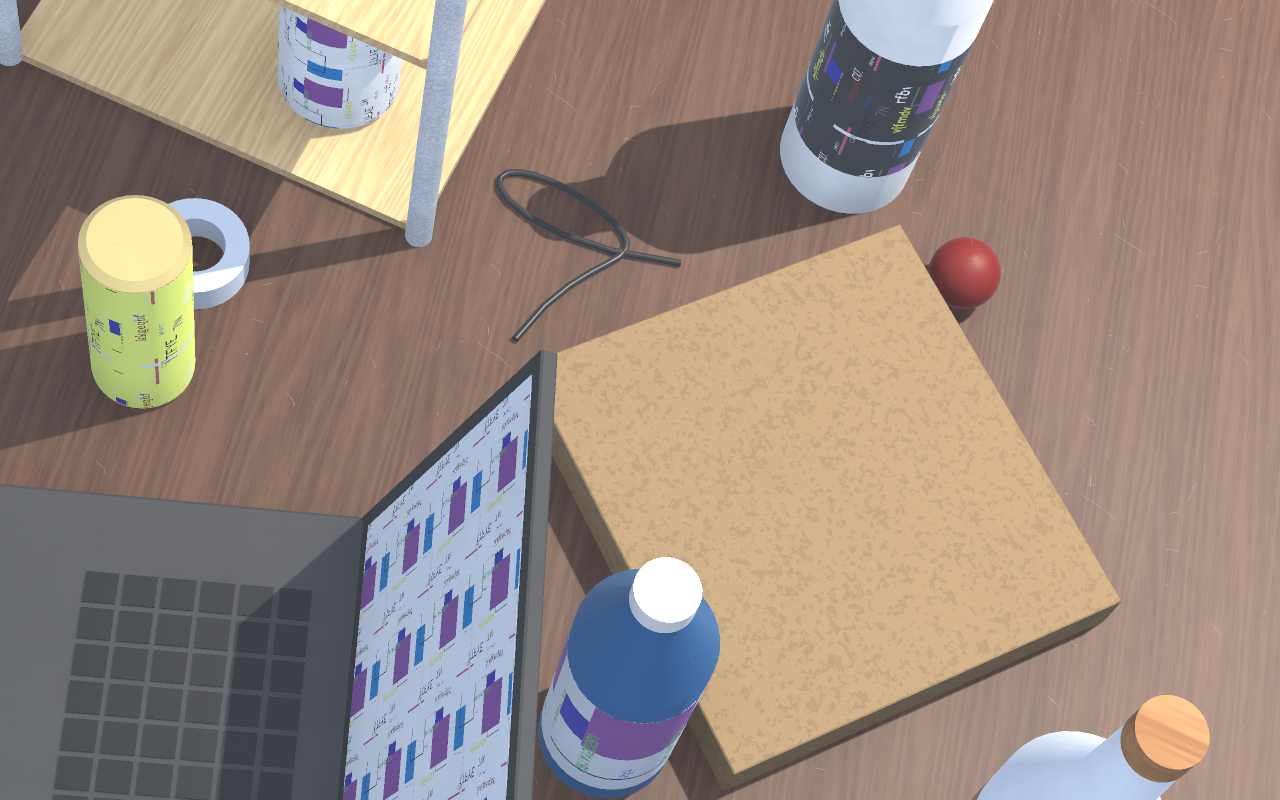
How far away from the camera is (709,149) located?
1.38m

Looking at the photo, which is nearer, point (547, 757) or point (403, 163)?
point (547, 757)

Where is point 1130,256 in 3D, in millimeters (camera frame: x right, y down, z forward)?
(280, -82, 1394)

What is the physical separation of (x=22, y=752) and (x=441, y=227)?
365mm

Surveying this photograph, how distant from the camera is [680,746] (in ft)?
4.02

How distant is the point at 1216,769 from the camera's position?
126.4 cm

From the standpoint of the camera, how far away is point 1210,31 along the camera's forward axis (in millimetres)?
1474

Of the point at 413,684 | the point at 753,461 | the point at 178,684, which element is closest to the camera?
the point at 413,684

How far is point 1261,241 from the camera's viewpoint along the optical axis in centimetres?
141.2

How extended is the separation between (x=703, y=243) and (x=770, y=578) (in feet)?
0.70

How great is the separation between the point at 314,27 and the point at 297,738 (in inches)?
14.31

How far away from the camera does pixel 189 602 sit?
120.6 cm

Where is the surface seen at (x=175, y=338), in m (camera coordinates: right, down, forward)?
(-0.229, -0.030, 1.204)

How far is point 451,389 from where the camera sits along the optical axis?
129.3 centimetres

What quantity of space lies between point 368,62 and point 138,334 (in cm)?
20.5

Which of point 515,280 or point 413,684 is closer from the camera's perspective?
point 413,684

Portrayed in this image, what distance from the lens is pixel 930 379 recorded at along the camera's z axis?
4.279 feet
